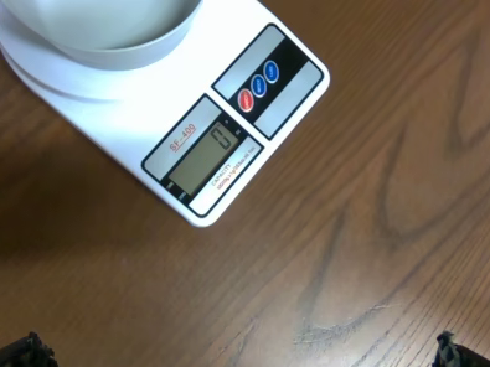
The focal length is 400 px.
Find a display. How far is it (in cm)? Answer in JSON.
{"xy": [200, 163], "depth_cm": 27.2}
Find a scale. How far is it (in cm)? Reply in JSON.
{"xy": [191, 117], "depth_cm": 27.1}
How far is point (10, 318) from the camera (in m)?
0.261
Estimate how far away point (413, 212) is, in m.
0.310
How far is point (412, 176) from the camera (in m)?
0.313
